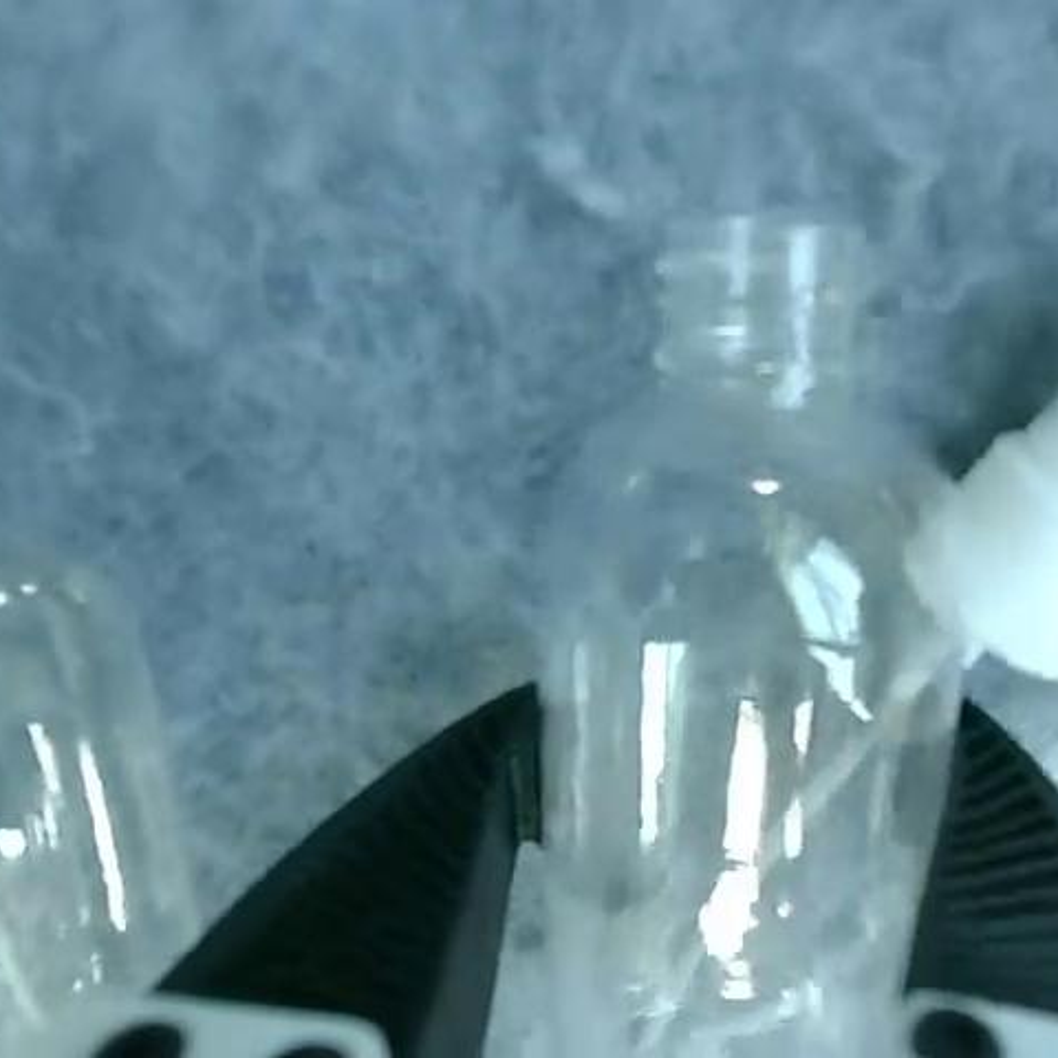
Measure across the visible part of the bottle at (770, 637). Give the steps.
True size ≈ 4.5 cm
Edges: (543, 637), (946, 637)
Size in the image = 946 - 543 = 403 px
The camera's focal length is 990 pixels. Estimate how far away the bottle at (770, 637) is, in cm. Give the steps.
Distance = focal length × true size / size in the image = 990 × 4.5 / 403 = 11.1 cm
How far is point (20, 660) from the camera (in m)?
0.124
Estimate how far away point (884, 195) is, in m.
0.106
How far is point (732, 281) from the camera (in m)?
0.106
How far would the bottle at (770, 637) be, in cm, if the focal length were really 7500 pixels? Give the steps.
Distance = focal length × true size / size in the image = 7500 × 4.5 / 403 = 83.7 cm
